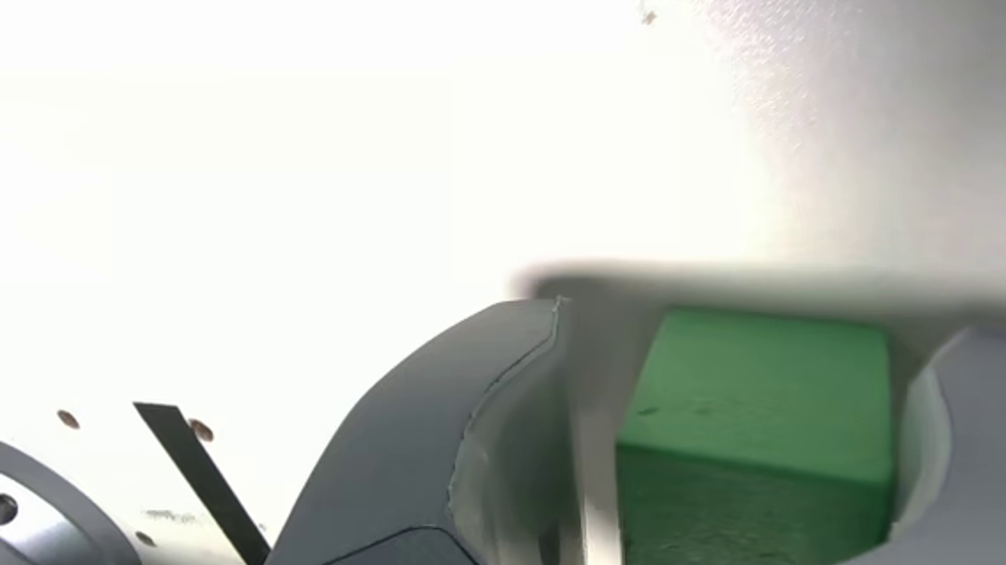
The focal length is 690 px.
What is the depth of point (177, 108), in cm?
14.5
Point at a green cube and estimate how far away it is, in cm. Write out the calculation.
Position in the image: (757, 434)
Edges: (619, 445), (891, 445)
Size in pixels = 891 − 619 = 272 px
Real size ≈ 3.9 cm
Distance = focal length × real size ÷ size in pixels = 690 × 3.9 ÷ 272 = 9.9 cm
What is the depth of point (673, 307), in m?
0.14
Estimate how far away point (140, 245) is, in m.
0.17
